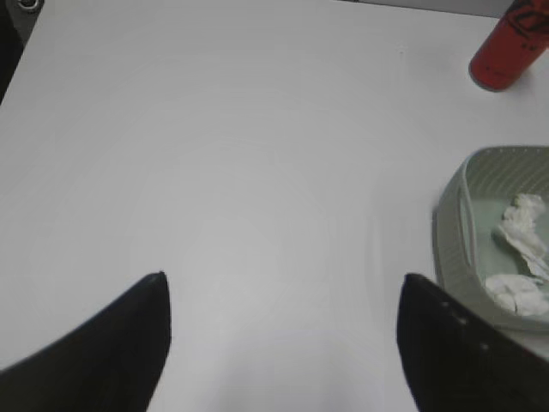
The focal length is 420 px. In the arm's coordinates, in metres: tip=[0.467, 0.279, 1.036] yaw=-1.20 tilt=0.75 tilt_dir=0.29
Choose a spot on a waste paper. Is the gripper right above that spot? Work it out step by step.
Waste paper: at (518, 291)
Spot straight below the gripper: (258, 348)
Error right in the image ≈ 0.241 m
Error up in the image ≈ 0.052 m
Image right, in the arm's axes = (cos(yaw), sin(yaw)) = (cos(-1.20), sin(-1.20)) = (0.362, -0.932)
Image up, in the arm's axes = (-sin(yaw), cos(yaw)) = (0.932, 0.362)
Move = error right * image right + error up * image up = 0.241 * (0.362, -0.932) + 0.052 * (0.932, 0.362) = (0.136, -0.206) m
Goal = tip + move = (0.467, 0.279) + (0.136, -0.206) = (0.603, 0.073) m
Distance to move = sqrt(0.136^2 + (-0.206)^2) = 0.247 m
Lined up (within 0.02 m)? 0.247 >= 0.02, so no
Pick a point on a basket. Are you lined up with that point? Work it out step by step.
Basket: at (450, 233)
Spot straight below the gripper: (258, 348)
Error right in the image ≈ 0.165 m
Error up in the image ≈ 0.094 m
Image right, in the arm's axes = (cos(yaw), sin(yaw)) = (cos(-1.20), sin(-1.20)) = (0.362, -0.932)
Image up, in the arm's axes = (-sin(yaw), cos(yaw)) = (0.932, 0.362)
Move = error right * image right + error up * image up = 0.165 * (0.362, -0.932) + 0.094 * (0.932, 0.362) = (0.147, -0.120) m
Goal = tip + move = (0.467, 0.279) + (0.147, -0.120) = (0.614, 0.159) m
Distance to move = sqrt(0.147^2 + (-0.120)^2) = 0.190 m
Lined up (within 0.02 m)? 0.190 >= 0.02, so no
